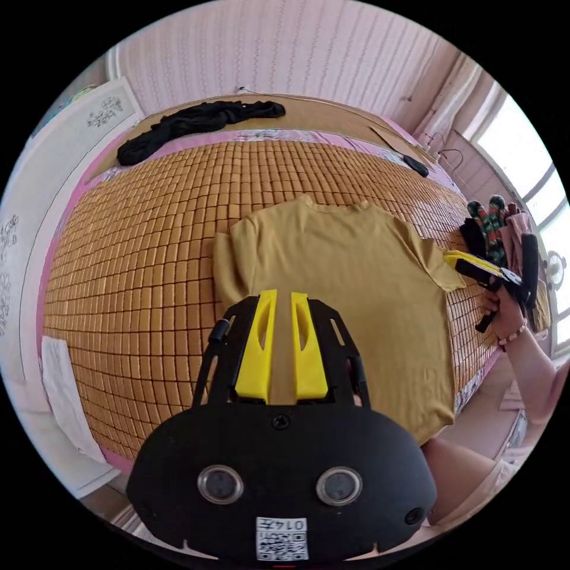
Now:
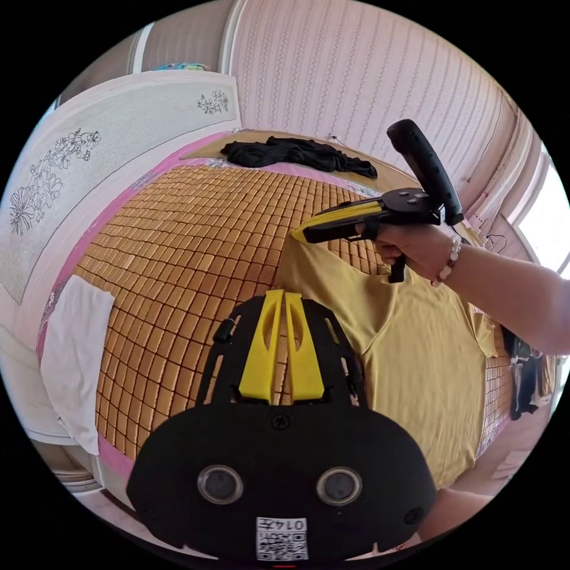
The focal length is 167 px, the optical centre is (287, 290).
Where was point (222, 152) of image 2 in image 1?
[117, 158]
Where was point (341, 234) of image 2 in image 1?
moved
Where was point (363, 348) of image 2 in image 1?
hidden
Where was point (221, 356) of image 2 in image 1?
on the gripper
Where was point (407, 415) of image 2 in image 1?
hidden
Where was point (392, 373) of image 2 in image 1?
hidden
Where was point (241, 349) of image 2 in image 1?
on the gripper
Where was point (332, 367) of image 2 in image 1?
on the gripper
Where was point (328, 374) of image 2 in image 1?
on the gripper
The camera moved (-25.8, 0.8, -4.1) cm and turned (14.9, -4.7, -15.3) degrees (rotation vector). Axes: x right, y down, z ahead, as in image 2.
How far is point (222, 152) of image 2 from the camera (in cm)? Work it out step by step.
Same point in image 1: (117, 158)
Lens distortion: too large to triangulate
Depth ~ 66.3 cm
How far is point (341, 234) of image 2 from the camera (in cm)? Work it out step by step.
Same point in image 1: it moved, so can't triangulate
Depth ~ 16.7 cm
